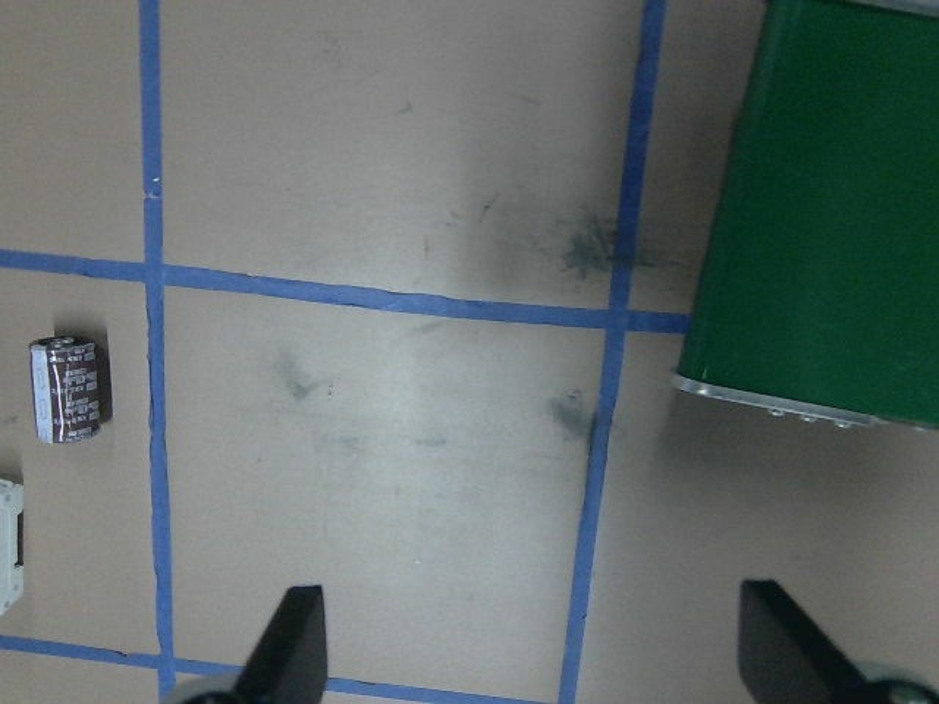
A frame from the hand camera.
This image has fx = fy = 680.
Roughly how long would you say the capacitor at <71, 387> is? approx. 54 mm
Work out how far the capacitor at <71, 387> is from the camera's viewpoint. approx. 346 mm
